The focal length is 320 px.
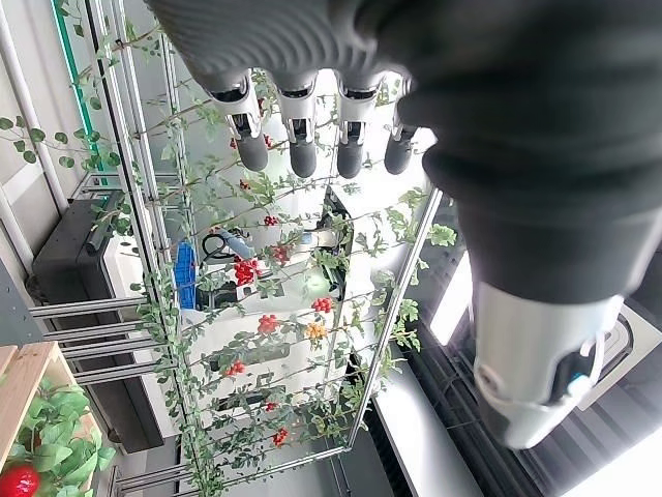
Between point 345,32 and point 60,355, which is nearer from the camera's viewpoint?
point 345,32

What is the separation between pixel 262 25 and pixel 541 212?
0.223 feet

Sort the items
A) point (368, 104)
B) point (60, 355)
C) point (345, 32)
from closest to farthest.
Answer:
1. point (345, 32)
2. point (368, 104)
3. point (60, 355)

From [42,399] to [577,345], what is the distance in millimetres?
864

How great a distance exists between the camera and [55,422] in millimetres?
600

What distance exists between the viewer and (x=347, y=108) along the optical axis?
14.4cm

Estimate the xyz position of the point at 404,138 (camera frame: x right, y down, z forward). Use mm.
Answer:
(37, -70, 178)

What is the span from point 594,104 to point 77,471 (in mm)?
770

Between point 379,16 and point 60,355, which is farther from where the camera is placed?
point 60,355

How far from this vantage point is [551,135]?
0.054 meters

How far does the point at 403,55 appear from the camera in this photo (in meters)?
0.063

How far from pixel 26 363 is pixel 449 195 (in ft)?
2.803

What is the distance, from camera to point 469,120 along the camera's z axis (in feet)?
0.199

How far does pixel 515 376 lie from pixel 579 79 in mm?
67

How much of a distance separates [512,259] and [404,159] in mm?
147

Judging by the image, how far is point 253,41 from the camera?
0.073 m

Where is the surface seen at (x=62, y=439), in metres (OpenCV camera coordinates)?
(-0.494, 0.312, 0.583)

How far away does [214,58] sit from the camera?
7.8 centimetres

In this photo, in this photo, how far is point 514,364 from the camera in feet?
0.271

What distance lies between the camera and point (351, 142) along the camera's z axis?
181 mm

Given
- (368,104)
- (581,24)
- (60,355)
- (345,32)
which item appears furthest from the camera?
(60,355)

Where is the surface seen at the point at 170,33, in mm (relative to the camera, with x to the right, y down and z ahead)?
(-38, -53, 74)
